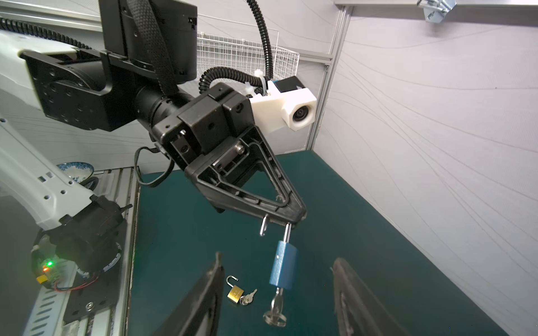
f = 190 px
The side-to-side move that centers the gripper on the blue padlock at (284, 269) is 0.4 cm right.
